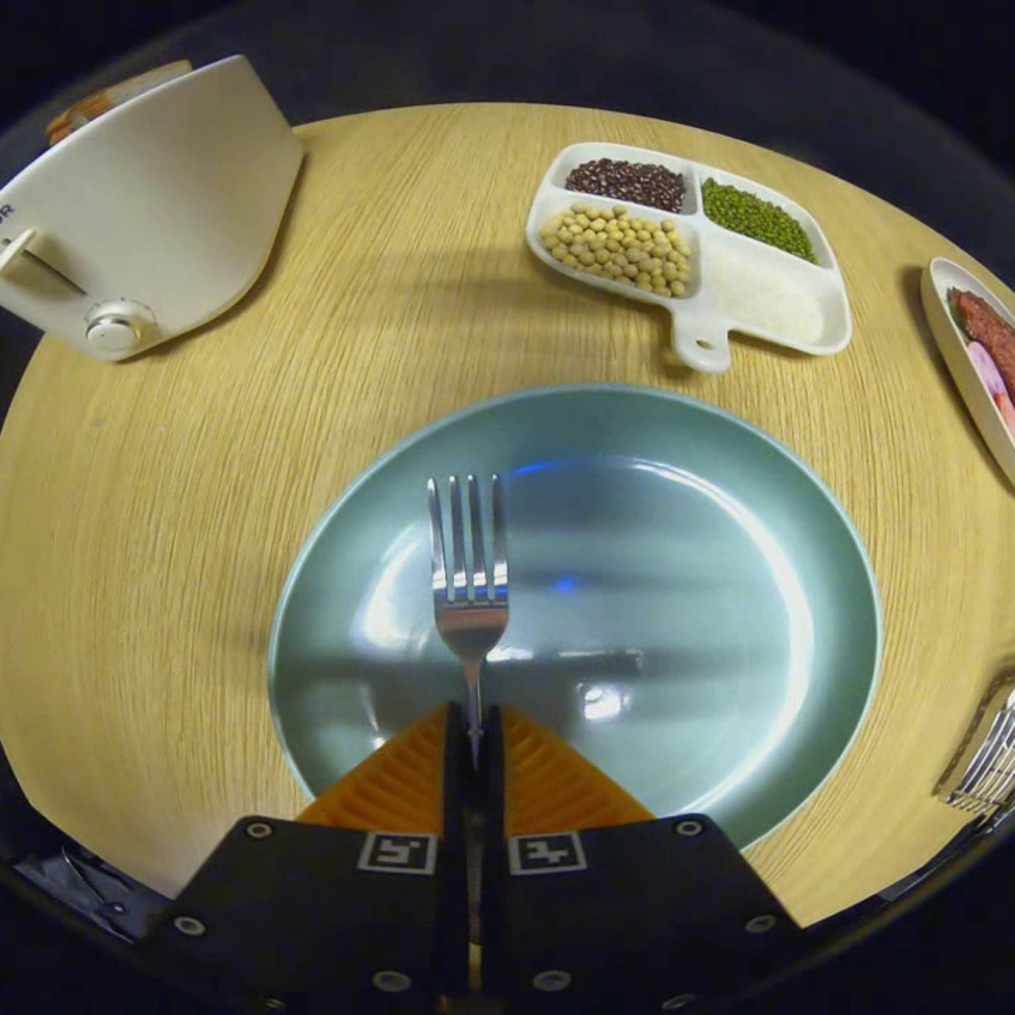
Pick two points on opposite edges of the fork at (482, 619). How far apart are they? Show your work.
Actual size ≈ 2.2 cm
Opposite edges: (436, 621), (508, 618)
Size in the image = √((508 - 436)² + (621 - 618)²) = 72 px
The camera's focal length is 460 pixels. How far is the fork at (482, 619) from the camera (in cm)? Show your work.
Depth = focal length × actual size / size in the image = 460 × 2.2 / 72 = 14.1 cm
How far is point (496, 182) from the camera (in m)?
0.196
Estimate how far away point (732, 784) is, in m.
0.132
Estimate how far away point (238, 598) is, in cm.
17.2
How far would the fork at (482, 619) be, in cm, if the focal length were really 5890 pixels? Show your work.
Depth = focal length × actual size / size in the image = 5890 × 2.2 / 72 = 180.0 cm
